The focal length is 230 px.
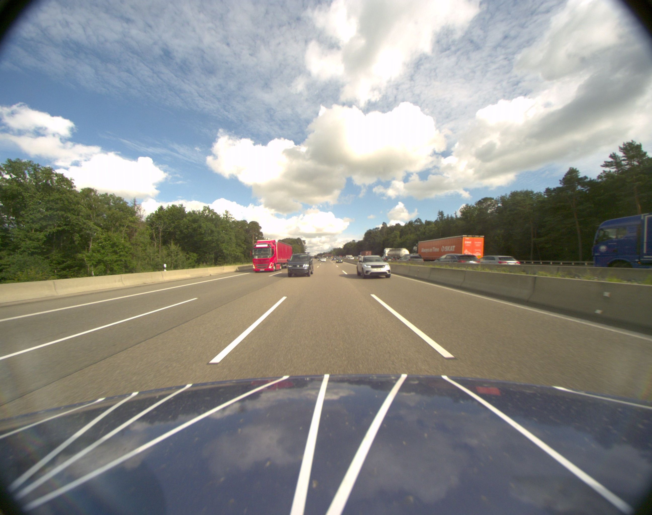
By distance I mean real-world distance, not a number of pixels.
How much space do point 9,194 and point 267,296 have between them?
6147cm

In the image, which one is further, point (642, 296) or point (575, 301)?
point (575, 301)

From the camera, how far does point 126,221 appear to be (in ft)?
175

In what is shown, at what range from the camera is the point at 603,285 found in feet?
19.1

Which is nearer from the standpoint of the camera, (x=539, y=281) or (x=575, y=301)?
(x=575, y=301)

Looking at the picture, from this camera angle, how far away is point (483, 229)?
2886 inches

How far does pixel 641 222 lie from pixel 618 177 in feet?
138

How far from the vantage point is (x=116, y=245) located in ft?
128

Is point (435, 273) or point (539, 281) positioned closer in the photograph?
point (539, 281)

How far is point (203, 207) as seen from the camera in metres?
61.4

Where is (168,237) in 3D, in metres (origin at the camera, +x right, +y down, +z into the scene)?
(-44.87, -6.28, 64.66)

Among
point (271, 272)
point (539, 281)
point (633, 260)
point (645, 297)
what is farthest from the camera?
point (271, 272)

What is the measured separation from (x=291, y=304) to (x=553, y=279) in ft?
27.5

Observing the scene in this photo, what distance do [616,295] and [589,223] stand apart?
59855 mm

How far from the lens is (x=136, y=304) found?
9339 mm

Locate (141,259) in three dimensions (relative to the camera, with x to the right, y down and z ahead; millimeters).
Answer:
(-39895, -99, 49298)

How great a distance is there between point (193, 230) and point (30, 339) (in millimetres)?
73917

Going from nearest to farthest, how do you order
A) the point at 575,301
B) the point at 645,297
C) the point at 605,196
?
the point at 645,297 < the point at 575,301 < the point at 605,196

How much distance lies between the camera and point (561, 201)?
44.9 m

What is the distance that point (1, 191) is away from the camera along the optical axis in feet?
130

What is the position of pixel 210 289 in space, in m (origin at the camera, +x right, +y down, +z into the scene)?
(-6.99, 1.72, 13.68)

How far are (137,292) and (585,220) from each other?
69.8m

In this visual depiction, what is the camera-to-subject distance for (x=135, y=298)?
1082 cm
